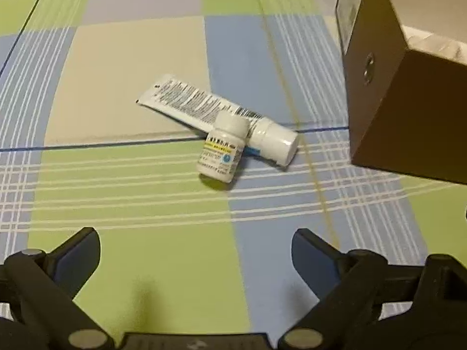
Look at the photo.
Operator: Given the brown box at 424,113, is the white tube left or right of it in the image?
Robot: left
Operator: The brown box at 424,113 stays where it is. Does the small white bottle need to be moved left or right to reach it?
Robot: right
Operator: Is the small white bottle narrow enough to fit between fingers with a 40 millimeters opening?
Robot: yes
